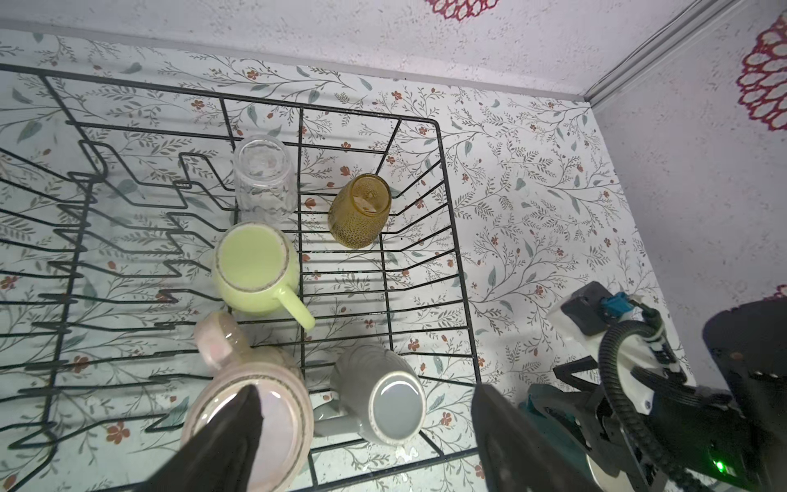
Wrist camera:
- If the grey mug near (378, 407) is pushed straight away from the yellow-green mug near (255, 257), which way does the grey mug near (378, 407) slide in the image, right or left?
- Right.
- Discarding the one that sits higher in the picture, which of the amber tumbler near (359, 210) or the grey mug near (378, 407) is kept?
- The grey mug.
